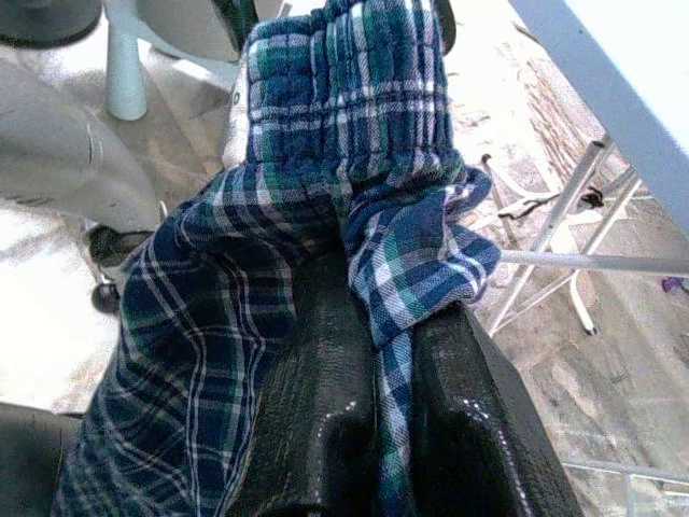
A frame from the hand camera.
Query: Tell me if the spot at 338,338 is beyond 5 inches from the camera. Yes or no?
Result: no
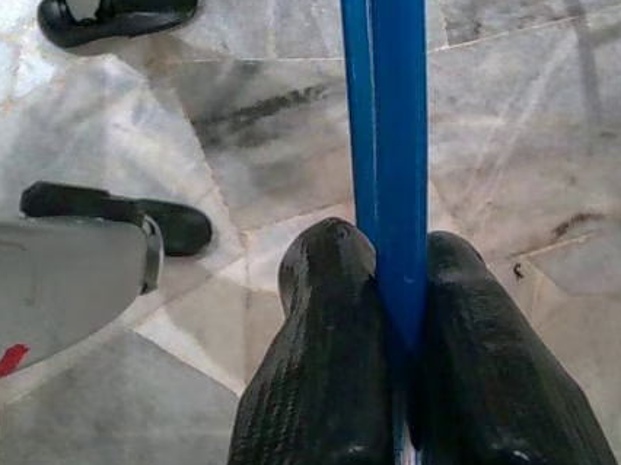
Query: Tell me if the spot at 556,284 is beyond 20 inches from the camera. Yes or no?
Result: yes
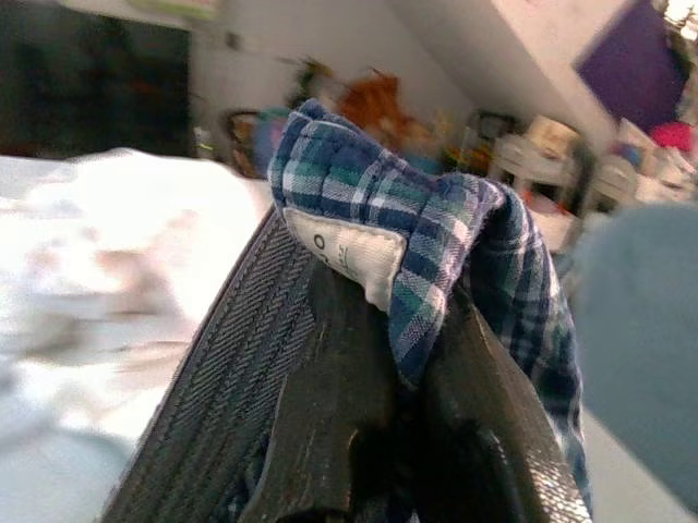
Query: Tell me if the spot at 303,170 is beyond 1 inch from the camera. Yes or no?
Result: yes
